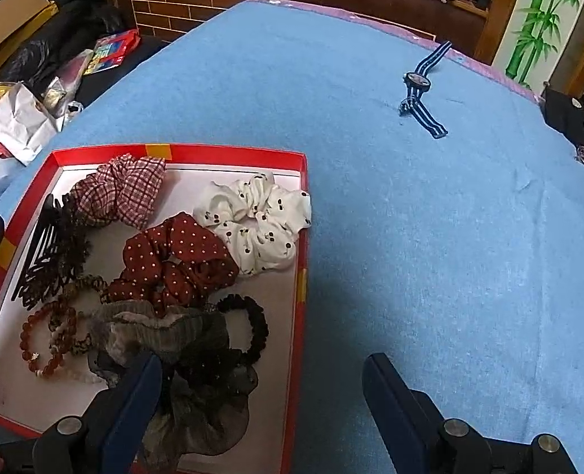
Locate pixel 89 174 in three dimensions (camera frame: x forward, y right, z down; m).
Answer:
(0.274, -0.183, -0.061)

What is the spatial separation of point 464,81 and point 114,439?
65.2cm

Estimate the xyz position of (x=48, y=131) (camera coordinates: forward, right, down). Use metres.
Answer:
(0.727, -0.640, -0.301)

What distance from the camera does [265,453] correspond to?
0.631ft

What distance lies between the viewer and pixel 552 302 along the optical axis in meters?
0.280

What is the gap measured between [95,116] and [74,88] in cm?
69.7

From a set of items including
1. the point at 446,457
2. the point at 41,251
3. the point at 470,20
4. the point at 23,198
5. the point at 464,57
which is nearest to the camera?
the point at 446,457

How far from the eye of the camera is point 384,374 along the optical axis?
0.098m

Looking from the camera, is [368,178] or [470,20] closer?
[368,178]

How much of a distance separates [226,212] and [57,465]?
0.215 meters

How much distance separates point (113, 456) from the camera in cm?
6.3

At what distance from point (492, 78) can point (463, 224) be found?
43.0 centimetres

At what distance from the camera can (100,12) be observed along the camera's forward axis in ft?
2.982

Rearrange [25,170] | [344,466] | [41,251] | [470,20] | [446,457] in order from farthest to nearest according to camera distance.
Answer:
[470,20] > [25,170] > [41,251] > [344,466] > [446,457]

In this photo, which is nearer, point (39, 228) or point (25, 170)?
point (39, 228)

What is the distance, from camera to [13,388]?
18.5cm

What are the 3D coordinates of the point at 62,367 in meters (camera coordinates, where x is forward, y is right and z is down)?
(0.202, -0.169, 0.095)

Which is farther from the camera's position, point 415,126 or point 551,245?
point 415,126

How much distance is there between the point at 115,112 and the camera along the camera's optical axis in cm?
37.7

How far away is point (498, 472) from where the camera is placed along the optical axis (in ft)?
0.195

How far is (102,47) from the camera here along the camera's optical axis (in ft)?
2.934

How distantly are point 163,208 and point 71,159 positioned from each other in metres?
0.131

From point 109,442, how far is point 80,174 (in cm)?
32.5
